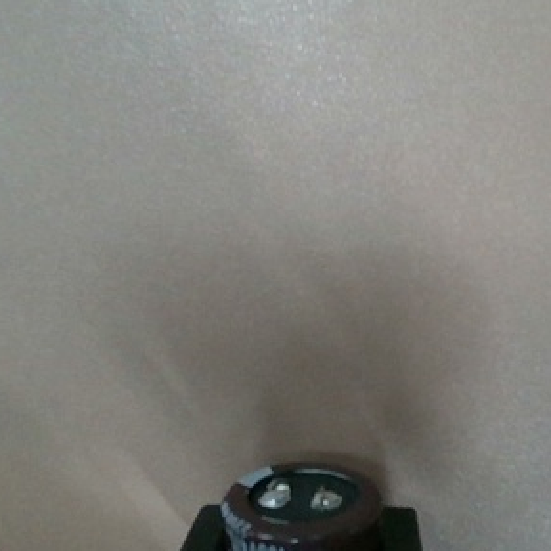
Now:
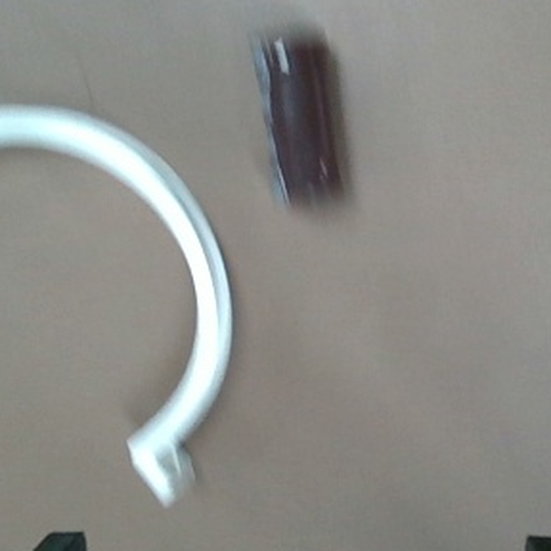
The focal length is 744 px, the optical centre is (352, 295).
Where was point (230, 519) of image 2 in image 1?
out of view
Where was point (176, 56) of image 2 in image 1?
[90, 434]
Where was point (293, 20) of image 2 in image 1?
[309, 405]
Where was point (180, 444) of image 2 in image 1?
out of view
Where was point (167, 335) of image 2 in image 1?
out of view
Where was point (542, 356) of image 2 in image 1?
out of view
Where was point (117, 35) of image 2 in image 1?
out of view
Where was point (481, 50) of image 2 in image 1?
out of view
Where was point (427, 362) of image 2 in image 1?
out of view
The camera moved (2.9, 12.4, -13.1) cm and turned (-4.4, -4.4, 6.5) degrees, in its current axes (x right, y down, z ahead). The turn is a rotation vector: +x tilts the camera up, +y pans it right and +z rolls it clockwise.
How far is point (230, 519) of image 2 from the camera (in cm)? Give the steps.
Same point in image 1: out of view, so can't triangulate
Depth: about 35.4 cm
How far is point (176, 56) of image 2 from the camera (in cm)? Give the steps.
Same point in image 1: (90, 434)
Lens distortion: small
With the camera's turn undone = (90, 434) rotated by (4.4, 4.4, -6.5) degrees = (169, 398)
Shift in y = 398 - 56 = 342 px
Pixels from centre = 398 - 295 = 103 px
Depth = (focal length * move down - pixels from centre * move ahead) / shift = (744 * 12.4 - 103 * (-13.1)) / 342 = (9225.6 - (-1349.3)) / 342 = 10574.9 / 342 = 30.9 cm
